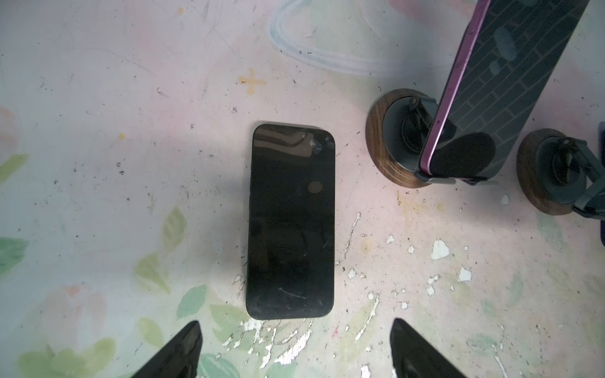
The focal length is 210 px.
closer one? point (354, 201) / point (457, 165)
Point (457, 165).
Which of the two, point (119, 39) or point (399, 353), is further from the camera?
Point (119, 39).
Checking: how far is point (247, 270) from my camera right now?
6.8 inches.
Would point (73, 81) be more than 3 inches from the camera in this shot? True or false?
True.
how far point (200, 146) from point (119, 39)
4.2 inches.
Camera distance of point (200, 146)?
7.0 inches.
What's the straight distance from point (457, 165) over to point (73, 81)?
11.7 inches.
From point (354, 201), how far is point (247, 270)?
4.4 inches.
